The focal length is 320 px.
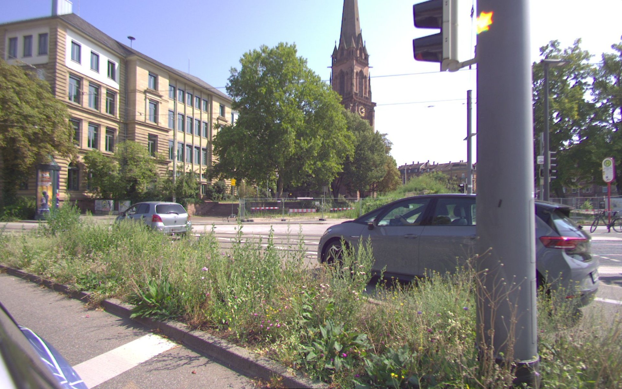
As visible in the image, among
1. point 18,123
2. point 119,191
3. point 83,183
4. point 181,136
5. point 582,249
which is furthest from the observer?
point 181,136

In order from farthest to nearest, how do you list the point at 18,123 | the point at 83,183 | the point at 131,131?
the point at 131,131, the point at 83,183, the point at 18,123

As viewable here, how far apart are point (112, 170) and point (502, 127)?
41381 mm

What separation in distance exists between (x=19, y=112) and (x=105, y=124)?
50.6 ft

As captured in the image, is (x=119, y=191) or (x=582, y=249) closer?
(x=582, y=249)

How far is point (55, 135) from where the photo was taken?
2686 centimetres

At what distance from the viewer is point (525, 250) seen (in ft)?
12.5

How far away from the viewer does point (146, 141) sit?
139 ft

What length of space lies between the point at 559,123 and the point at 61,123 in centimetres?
4839

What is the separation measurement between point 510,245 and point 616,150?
135 ft

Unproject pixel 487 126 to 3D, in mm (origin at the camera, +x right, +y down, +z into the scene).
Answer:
(1258, -450, 2249)

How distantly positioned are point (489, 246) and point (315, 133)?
3590 cm

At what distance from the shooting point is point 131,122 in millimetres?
41298

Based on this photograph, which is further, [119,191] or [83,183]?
[83,183]

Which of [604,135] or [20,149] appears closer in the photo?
[20,149]

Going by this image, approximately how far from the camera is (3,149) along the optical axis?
83.5 ft

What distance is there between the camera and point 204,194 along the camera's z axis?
54994 mm

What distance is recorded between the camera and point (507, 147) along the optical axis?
2.07m

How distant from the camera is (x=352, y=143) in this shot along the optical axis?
45471 mm

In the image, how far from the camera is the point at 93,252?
6.75m

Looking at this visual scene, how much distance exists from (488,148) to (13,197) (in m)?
35.1

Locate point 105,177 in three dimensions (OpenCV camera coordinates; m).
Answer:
(-21.86, -1.68, 35.17)

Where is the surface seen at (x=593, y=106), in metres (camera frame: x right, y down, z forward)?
(31.68, -9.32, 35.60)
